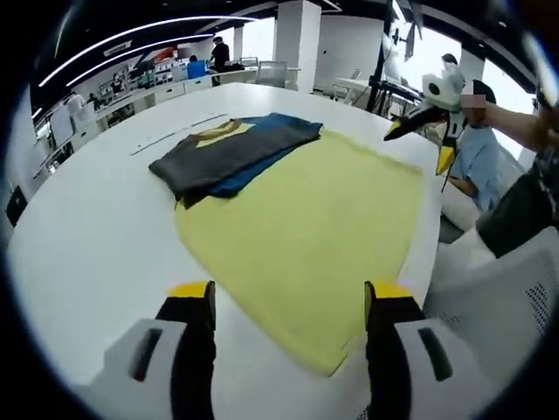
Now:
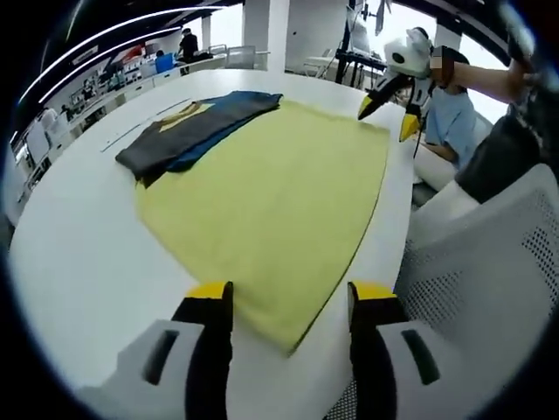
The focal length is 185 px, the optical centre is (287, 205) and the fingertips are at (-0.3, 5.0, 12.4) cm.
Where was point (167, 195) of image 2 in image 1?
[211, 221]
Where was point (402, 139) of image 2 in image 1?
[439, 172]
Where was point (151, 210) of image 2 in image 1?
[193, 233]
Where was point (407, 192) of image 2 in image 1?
[434, 234]
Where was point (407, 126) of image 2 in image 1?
[444, 159]
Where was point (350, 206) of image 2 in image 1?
[387, 249]
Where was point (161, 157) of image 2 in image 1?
[202, 179]
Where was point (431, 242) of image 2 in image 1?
[451, 286]
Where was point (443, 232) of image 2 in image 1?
[462, 278]
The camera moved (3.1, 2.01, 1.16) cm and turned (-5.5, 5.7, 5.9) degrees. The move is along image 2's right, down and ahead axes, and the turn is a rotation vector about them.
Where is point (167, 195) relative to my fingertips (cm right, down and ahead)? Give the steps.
In image 1: (211, 221)
Lens distortion: too large to triangulate
Depth ~ 17.1 cm
Right of the camera ~ -13.2 cm
Down from the camera ~ -1.1 cm
Offset = (right, down, depth) - fingertips = (-13.2, -1.1, 17.1) - (-0.3, 5.0, 12.4) = (-12.9, -6.1, 4.7) cm
If I closed now, would that point be between the fingertips? no
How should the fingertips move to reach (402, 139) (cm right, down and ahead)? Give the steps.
In image 1: (439, 172)
Lens distortion: too large to triangulate
Depth ~ 23.0 cm
Right of the camera ~ 17.5 cm
Down from the camera ~ -10.1 cm
Offset = (right, down, depth) - fingertips = (17.5, -10.1, 23.0) - (-0.3, 5.0, 12.4) = (17.8, -15.1, 10.6) cm
If I closed now, would that point be between the fingertips? no
